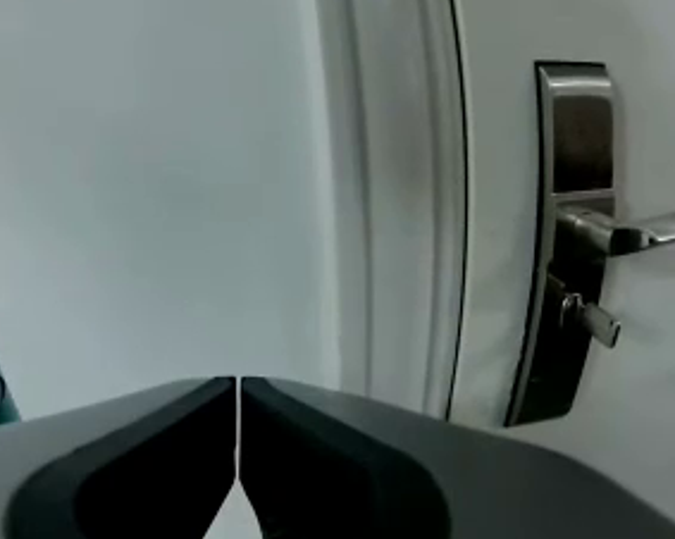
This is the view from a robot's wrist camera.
Quick one: the point at (370, 1) or the point at (559, 29), which is farther out from the camera?
point at (559, 29)
Quick one: the point at (137, 366) or the point at (545, 182), which is farther out from the camera?
point at (137, 366)
I'd like the distance from the camera to the point at (468, 103). Use centimetres. Leave out the unit.
25.9
Quick check: how far is the point at (137, 366) from the point at (545, 182) (centimetres)? Leave out the unit.
40.9
Any idea how far the point at (370, 1) is from the point at (468, 103) (centimetres)? Leave out the unit.
10.7
Estimate how far from the lens the point at (60, 58) is. Use centimetres. Leave out the unit.
21.9
Guess how far the point at (442, 206) is from the lens. Use centimetres. Leave out the unit.
28.0
